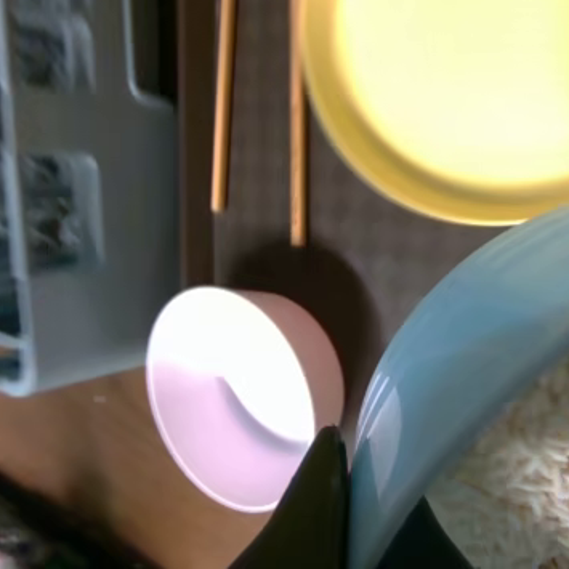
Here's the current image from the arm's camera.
What's the camera's distance to the yellow plate at (510, 101)?
8.5 in

Operator question: is the yellow plate at (510, 101) to the gripper's left in this view? Yes or no?
No

vertical gripper-frame offset to the yellow plate at (510, 101)?
1.9 in up

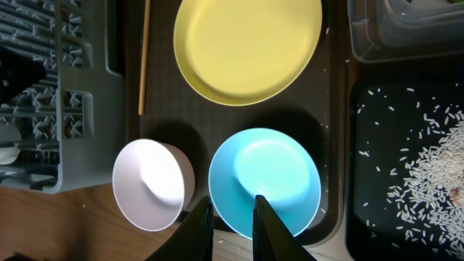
What's the camera's distance to the yellow plate at (245, 40)?
11.6 in

Operator question: is the yellow plate at (245, 40) to the gripper's left in this view? Yes or no?
No

vertical gripper-frame offset to the yellow plate at (245, 40)?
2.0 in up

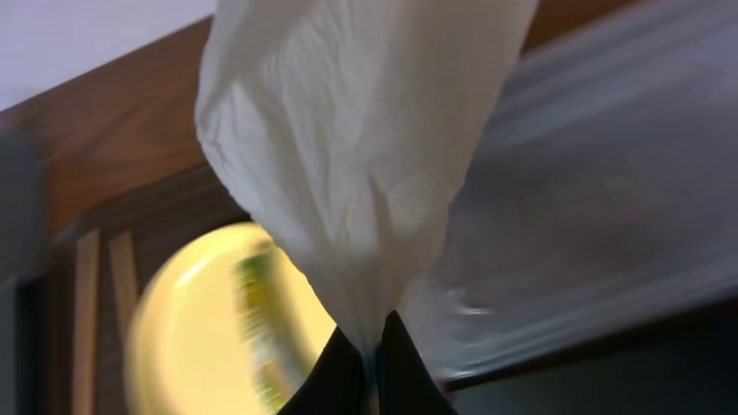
What's the camera's distance to the yellow plate at (188, 361)?
11.9 in

Operator question: is the yellow plate at (188, 361) to the gripper's left in this view? Yes or no?
Yes

vertical gripper-frame offset to the yellow plate at (188, 361)?
6.7 in down

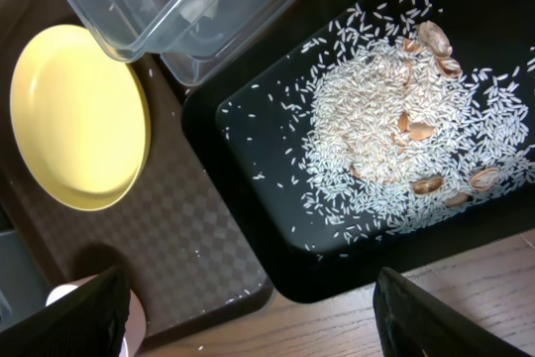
What's the camera's distance to the yellow plate at (79, 113)?
13.4 in

Operator question: is the yellow plate at (79, 113) to the gripper's left in this view? Yes or no?
Yes

